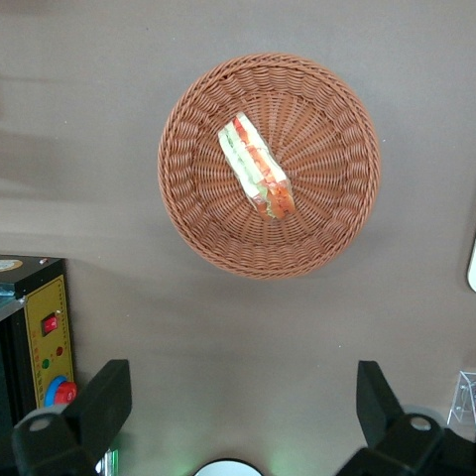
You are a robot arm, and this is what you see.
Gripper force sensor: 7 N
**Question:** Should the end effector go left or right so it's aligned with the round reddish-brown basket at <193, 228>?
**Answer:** left

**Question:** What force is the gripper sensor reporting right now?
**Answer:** 7 N

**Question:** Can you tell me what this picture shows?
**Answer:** A wrapped sandwich sits in a woven basket on a grey surface, with a black and yellow device at the left and dark gripper fingers at the bottom.

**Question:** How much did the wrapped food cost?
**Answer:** I can't tell from the photo.

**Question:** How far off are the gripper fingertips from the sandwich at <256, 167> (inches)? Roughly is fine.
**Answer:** 13

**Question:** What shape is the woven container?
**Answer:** It is round.

